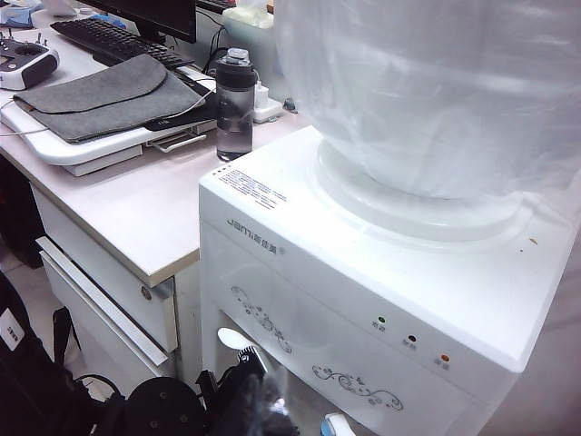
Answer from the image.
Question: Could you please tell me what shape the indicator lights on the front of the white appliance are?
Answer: Small and round

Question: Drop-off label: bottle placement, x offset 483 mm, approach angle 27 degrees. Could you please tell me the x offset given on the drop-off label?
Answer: 483 mm

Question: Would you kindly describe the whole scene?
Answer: A white water dispenser with a large plastic-covered container on top stands beside a pale desk with drawers. On the desk are a dark bottle, a grey felt-like pouch, a black keyboard and a controller with sticks. Dark gripper parts show at the bottom of the view.

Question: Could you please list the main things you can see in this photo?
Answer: Water dispenser, bottle, keyboard, grey pouch, controller, desk, drawers

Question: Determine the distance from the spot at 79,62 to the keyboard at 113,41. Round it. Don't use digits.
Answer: eleven centimetres

